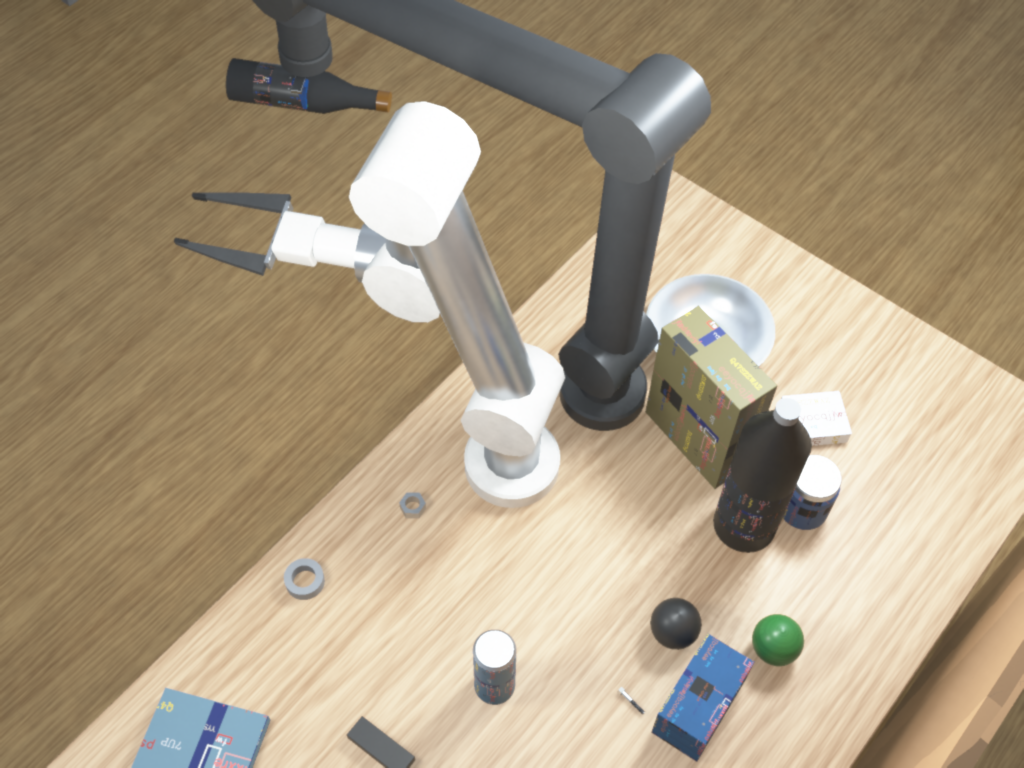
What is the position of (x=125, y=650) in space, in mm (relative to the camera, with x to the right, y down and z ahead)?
(-725, 500, 2351)

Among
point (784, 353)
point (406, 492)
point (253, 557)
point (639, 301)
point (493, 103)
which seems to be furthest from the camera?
point (493, 103)

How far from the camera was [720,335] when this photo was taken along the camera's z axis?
1.653 m

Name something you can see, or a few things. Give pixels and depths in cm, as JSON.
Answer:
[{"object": "nut", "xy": [413, 512], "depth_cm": 173.3}, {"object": "jar", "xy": [814, 494], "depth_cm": 166.3}]

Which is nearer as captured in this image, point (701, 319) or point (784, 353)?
point (701, 319)

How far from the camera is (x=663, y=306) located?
6.283 ft

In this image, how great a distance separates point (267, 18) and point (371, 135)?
19.90 inches

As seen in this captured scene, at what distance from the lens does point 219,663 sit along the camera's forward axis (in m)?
1.633

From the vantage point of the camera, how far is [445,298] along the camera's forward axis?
4.693ft

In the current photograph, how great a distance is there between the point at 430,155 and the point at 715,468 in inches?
26.79

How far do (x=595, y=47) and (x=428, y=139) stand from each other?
2052 millimetres

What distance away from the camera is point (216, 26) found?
325.3cm

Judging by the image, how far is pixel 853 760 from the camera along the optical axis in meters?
1.574

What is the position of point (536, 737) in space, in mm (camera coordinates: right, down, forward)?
(31, 447, 1585)

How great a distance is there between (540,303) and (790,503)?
503 mm

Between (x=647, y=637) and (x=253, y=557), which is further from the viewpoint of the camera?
(x=253, y=557)

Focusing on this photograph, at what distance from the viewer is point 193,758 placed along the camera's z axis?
1549mm

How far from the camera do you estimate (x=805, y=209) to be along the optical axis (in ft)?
9.656
